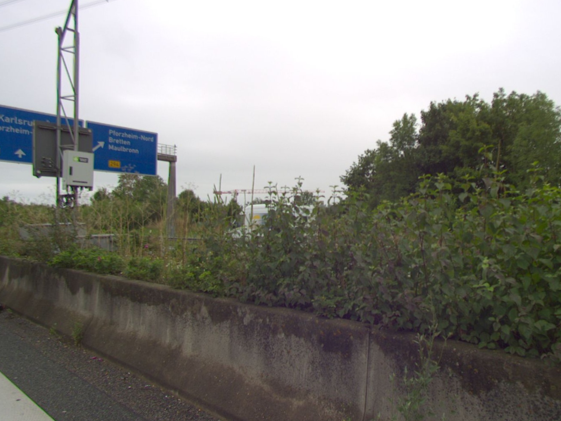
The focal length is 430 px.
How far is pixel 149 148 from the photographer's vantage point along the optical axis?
43.8 meters

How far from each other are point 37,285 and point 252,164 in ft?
15.8

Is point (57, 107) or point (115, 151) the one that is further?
point (115, 151)

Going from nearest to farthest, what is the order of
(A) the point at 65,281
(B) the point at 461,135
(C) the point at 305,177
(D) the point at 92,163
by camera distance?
1. (C) the point at 305,177
2. (A) the point at 65,281
3. (D) the point at 92,163
4. (B) the point at 461,135

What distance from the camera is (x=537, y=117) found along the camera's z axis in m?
27.7

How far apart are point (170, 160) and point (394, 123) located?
76.1 feet

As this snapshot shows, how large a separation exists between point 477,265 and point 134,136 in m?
42.8

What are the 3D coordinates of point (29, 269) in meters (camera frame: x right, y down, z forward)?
(-4.01, 0.93, 7.32)

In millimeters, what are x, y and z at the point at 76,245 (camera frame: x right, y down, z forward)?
(-3227, 541, 7214)

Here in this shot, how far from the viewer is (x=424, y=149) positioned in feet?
113

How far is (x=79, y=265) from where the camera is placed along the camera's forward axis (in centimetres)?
601

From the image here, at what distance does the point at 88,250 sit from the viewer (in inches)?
283

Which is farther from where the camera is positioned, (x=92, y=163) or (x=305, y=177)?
(x=92, y=163)

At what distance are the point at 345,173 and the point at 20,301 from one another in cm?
3825

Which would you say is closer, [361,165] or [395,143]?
[395,143]

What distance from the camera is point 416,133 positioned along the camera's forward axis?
3564 cm

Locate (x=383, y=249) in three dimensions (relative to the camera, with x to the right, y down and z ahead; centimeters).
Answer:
(73, 27, 296)

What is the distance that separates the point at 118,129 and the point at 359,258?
42.0 m

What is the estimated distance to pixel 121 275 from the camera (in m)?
5.63

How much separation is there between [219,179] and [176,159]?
42.7 meters

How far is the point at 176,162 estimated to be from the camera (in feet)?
151

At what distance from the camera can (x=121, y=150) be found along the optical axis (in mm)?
41926

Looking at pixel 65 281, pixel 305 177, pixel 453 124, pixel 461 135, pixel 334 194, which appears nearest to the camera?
pixel 334 194
